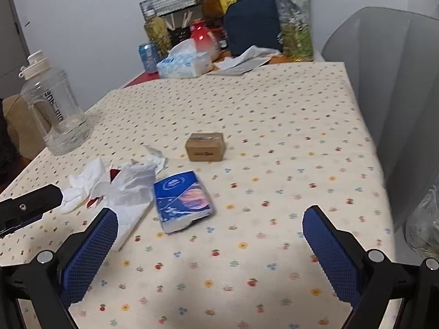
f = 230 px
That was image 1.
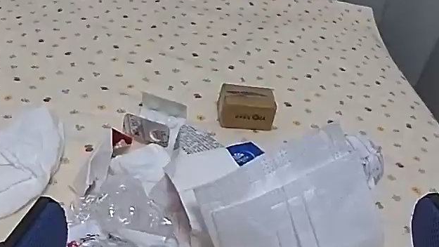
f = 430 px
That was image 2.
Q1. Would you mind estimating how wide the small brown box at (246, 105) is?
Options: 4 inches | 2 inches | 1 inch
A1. 2 inches

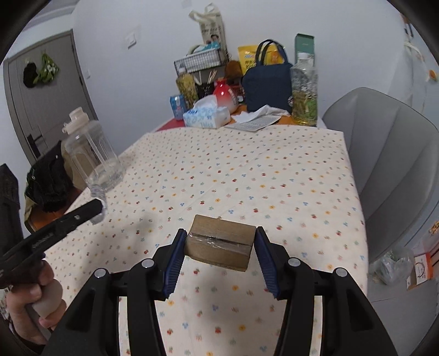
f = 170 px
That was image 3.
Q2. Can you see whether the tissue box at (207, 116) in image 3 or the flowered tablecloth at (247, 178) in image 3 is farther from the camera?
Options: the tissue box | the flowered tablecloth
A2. the tissue box

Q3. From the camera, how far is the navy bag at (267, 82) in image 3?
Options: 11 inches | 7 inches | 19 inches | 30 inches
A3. 19 inches

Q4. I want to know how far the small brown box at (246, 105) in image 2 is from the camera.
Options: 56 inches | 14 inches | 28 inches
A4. 14 inches

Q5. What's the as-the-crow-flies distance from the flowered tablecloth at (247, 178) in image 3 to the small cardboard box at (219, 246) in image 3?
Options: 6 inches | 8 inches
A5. 8 inches

